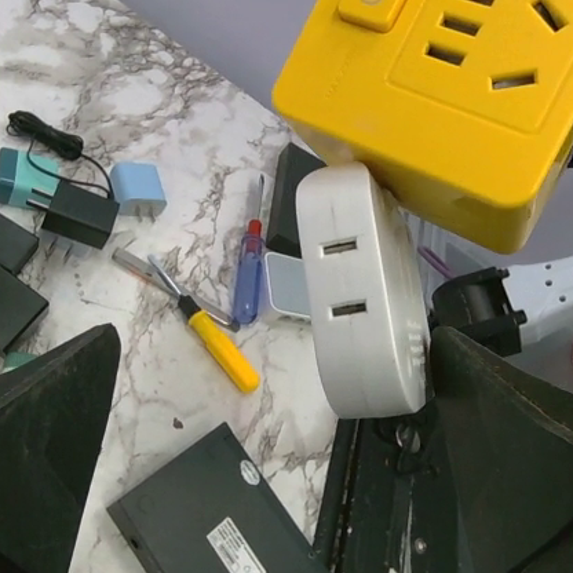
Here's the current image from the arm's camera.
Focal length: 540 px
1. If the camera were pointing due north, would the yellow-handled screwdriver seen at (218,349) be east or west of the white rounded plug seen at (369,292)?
West
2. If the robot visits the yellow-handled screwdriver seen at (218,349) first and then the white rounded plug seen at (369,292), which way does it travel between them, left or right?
Right
